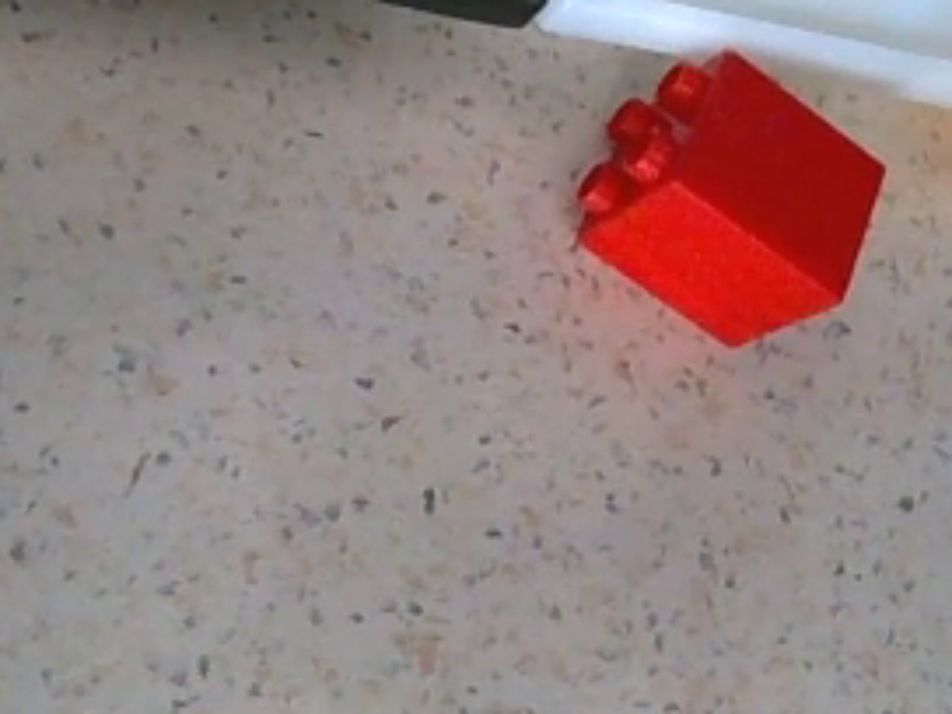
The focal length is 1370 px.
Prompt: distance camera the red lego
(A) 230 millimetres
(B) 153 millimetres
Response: (A)

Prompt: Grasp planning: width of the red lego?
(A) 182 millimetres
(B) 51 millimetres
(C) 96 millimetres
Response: (B)

